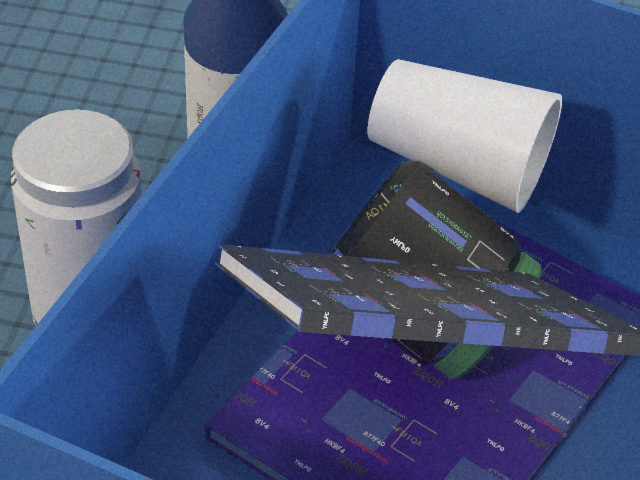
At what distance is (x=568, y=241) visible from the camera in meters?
0.93

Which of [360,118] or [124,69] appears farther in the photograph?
[124,69]

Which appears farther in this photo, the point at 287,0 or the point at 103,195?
the point at 287,0

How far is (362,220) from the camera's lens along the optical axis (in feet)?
2.55

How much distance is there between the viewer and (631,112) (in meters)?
0.87

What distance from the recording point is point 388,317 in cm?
62.2

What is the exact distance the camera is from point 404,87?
2.646ft

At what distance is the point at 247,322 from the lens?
2.875ft

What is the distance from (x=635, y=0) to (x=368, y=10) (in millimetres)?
295

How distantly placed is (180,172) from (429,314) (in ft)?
0.54

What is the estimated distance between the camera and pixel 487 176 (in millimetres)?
793

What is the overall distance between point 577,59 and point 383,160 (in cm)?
16.7

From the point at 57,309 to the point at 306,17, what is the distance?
0.25 m

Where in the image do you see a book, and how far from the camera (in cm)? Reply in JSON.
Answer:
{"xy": [424, 302], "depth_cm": 66.0}

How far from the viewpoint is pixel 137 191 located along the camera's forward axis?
0.79 m

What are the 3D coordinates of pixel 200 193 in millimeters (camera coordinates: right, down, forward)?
(-62, -24, 769)

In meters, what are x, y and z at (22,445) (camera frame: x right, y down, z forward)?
(-0.125, 0.086, 0.619)

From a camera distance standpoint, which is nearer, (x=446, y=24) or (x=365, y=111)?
(x=446, y=24)
